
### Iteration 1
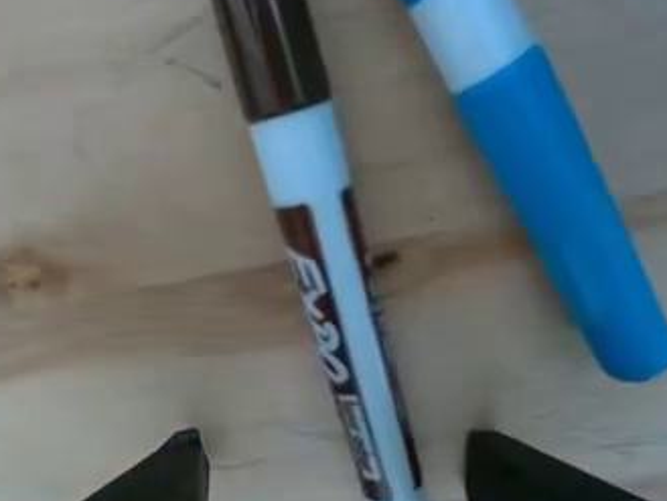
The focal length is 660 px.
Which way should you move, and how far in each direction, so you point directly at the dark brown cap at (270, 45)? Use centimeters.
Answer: 1.0 left; 6.2 up
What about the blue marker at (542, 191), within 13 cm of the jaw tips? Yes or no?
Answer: Yes

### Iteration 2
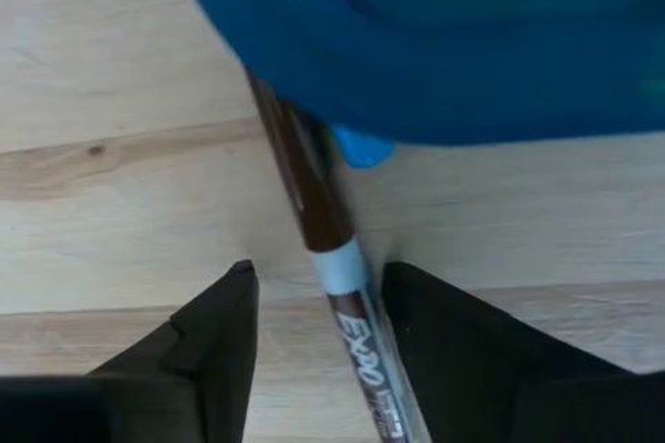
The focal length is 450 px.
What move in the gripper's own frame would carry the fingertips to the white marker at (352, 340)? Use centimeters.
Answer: 0.7 right; 1.2 down; 0.9 back

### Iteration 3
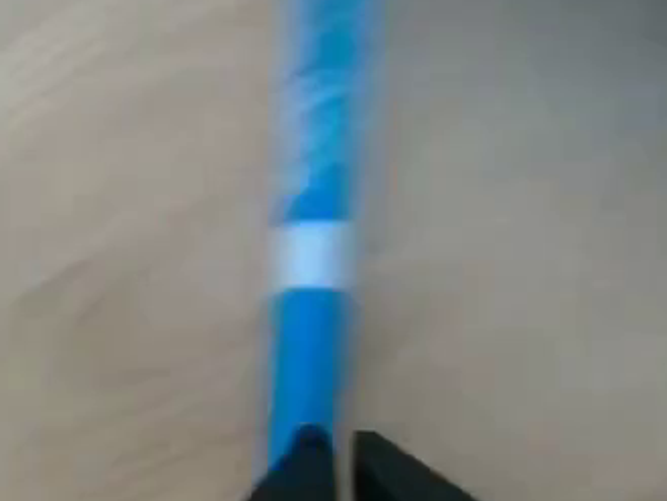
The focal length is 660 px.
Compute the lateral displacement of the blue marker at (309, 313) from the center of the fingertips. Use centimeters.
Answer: 0.3 left
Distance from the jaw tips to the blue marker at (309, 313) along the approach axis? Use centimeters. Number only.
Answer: 2.1
